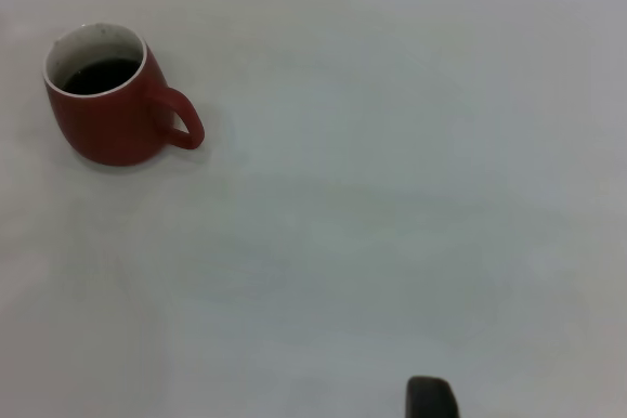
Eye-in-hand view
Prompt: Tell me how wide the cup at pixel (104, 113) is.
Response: 9.6cm

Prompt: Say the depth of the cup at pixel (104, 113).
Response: 50.4cm

